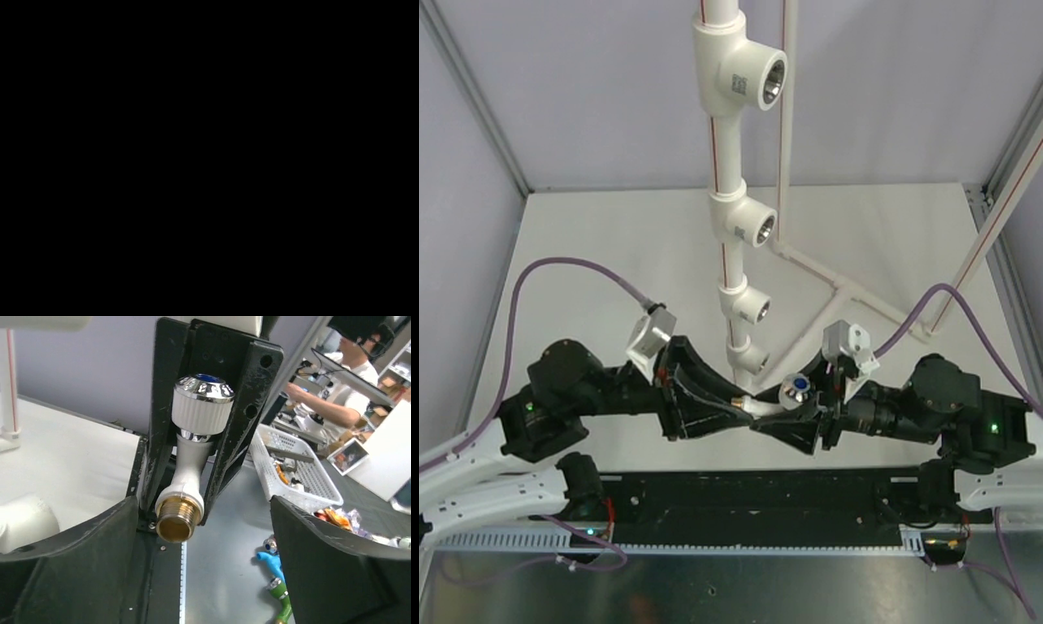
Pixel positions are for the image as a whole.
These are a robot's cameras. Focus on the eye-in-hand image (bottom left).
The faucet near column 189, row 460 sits 1.3 inches from the gripper's fingertips.
